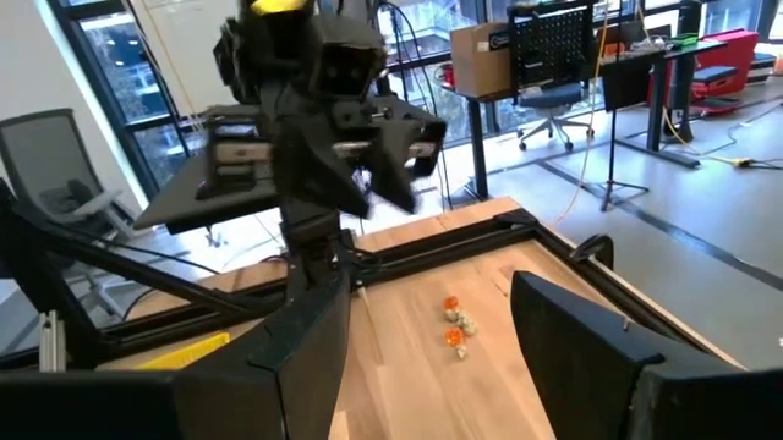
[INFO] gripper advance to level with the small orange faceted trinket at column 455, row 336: 32.6 centimetres
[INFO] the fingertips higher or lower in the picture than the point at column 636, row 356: higher
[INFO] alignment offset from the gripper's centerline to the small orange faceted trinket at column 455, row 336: 6.1 centimetres right, then 26.3 centimetres down
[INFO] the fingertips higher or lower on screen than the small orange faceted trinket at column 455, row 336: higher
